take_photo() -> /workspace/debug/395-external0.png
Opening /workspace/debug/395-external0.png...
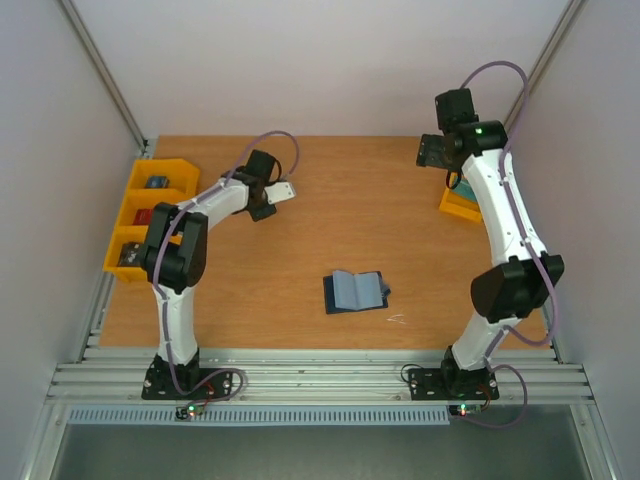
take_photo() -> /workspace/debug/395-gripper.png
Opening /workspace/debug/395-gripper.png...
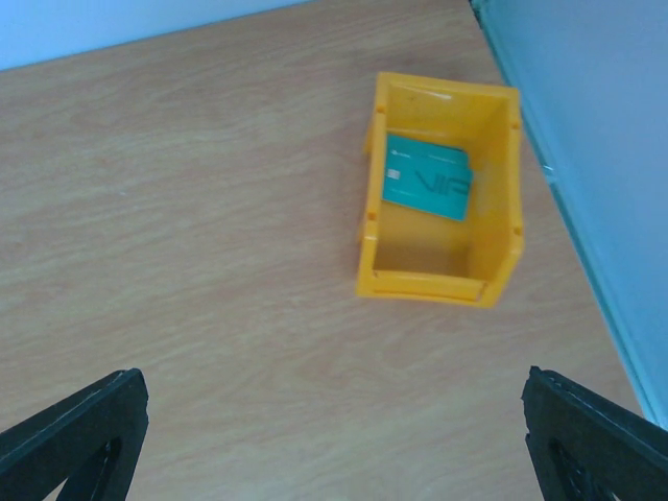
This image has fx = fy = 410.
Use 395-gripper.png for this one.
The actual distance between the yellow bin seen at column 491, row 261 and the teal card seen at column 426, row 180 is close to 10 centimeters.
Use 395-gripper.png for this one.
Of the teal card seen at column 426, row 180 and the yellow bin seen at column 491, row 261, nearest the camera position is the yellow bin.
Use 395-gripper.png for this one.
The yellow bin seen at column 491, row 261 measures 12 centimeters across.
